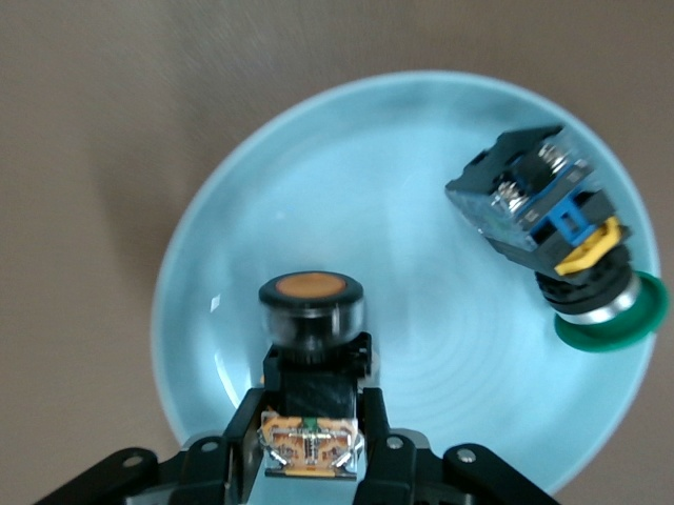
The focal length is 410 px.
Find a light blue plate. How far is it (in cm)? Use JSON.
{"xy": [335, 188], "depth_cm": 14.7}
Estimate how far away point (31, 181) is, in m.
0.138
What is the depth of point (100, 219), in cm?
14.3
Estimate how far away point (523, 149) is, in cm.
12.3
